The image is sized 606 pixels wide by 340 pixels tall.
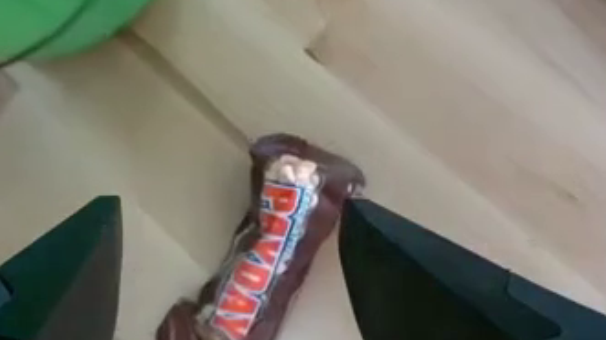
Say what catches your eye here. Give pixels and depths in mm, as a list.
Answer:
- dark brown candy bar (253, 275): 203 mm

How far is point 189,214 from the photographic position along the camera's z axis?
0.755 ft

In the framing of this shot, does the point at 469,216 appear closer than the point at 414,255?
No

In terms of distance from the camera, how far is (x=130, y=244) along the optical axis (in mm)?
232

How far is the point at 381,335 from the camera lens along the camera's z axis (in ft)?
0.31

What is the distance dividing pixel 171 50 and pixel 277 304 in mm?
107

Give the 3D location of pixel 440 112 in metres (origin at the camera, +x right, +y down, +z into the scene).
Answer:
(0.047, -0.021, 0.223)

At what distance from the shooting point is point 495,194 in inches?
8.64

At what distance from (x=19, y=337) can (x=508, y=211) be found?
18.9 centimetres

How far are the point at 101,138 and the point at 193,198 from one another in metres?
0.05

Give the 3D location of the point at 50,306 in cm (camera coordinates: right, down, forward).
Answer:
(-2.8, 1.5, 6.3)

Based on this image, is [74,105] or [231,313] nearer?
[231,313]

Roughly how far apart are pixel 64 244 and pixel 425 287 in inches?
1.92

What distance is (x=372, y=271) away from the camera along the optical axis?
9.7 centimetres

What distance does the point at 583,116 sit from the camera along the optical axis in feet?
0.71

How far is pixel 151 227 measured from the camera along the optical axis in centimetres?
23.2

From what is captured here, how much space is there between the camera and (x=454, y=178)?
221 millimetres

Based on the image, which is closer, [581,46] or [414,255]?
[414,255]
